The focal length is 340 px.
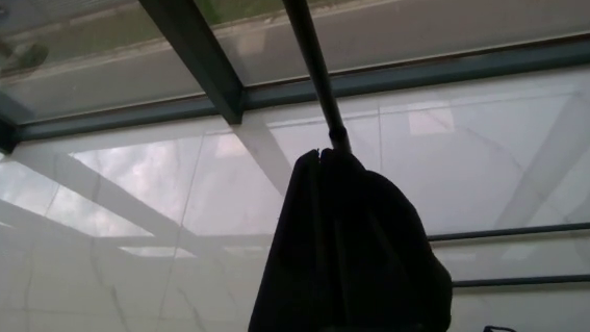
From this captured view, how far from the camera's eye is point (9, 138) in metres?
1.922

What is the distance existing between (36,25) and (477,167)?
173.5 centimetres

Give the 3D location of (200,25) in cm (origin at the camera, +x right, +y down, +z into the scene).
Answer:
(-34.6, -51.3, 124.0)

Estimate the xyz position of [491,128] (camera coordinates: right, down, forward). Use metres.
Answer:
(0.706, -0.134, 1.224)

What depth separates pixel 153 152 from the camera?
1601 millimetres

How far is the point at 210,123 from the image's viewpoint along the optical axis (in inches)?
62.68

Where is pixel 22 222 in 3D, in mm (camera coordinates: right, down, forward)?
(-1334, 275, 1623)

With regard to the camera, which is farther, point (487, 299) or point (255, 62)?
point (255, 62)

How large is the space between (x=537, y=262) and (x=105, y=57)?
1.753 metres

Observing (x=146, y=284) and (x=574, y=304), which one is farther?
(x=146, y=284)

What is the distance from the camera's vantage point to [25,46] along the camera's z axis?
4.623 ft

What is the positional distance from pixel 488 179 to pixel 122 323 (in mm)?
1400

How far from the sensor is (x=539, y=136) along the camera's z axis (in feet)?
3.817

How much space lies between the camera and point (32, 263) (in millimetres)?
1480

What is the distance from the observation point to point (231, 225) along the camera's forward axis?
4.293 ft

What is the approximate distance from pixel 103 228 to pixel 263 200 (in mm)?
744

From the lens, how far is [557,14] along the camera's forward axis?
1.168 meters

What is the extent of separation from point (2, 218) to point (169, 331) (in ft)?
3.921

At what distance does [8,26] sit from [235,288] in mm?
1357

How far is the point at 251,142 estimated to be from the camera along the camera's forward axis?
58.23 inches

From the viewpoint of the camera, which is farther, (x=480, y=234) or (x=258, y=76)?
(x=258, y=76)
